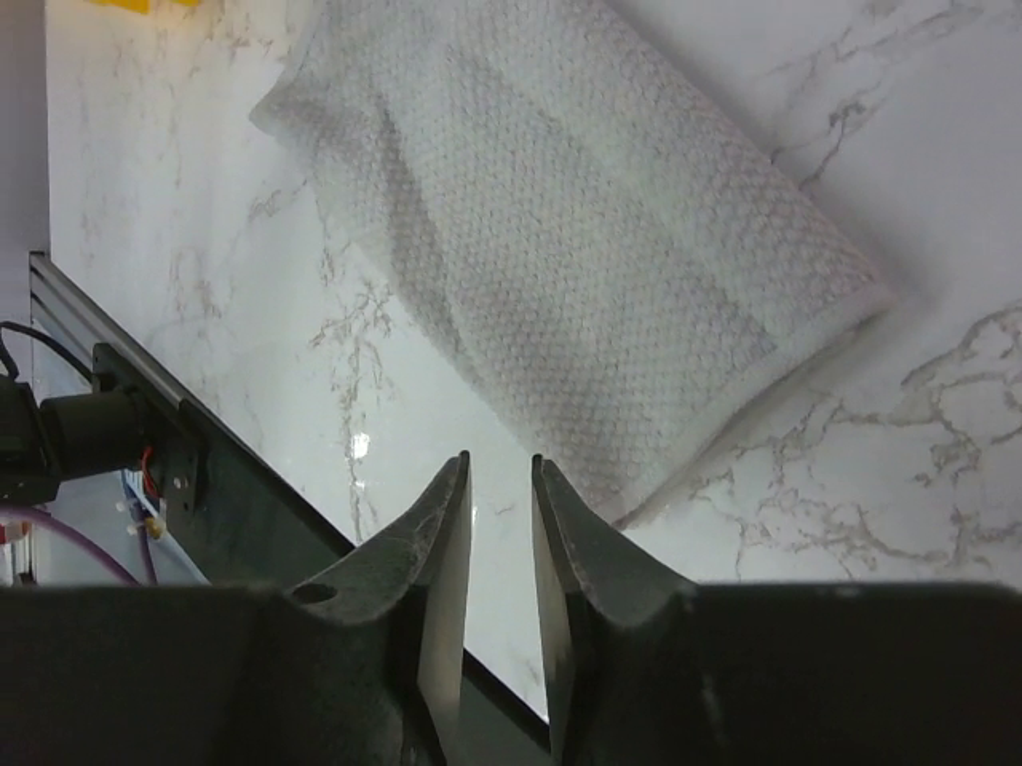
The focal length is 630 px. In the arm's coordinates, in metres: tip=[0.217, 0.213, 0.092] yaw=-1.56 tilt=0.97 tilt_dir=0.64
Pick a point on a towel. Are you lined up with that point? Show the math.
Towel: pixel (583, 235)
Going straight down, the gripper lands at: (636, 427)
Gap right in the image ~ -0.022 m
Gap up in the image ~ 0.061 m
Image right, in the arm's axes = (cos(yaw), sin(yaw)) = (cos(-1.56), sin(-1.56)) = (0.011, -1.000)
Image up, in the arm's axes = (-sin(yaw), cos(yaw)) = (1.000, 0.011)
Move = gap right * image right + gap up * image up = -0.022 * (0.011, -1.000) + 0.061 * (1.000, 0.011) = (0.061, 0.023) m
Goal = tip + move = (0.217, 0.213) + (0.061, 0.023) = (0.278, 0.236) m
Length of the move = sqrt(0.061**2 + 0.023**2) = 0.065 m
Lined up (within 0.02 m)? 0.065 >= 0.02, so no
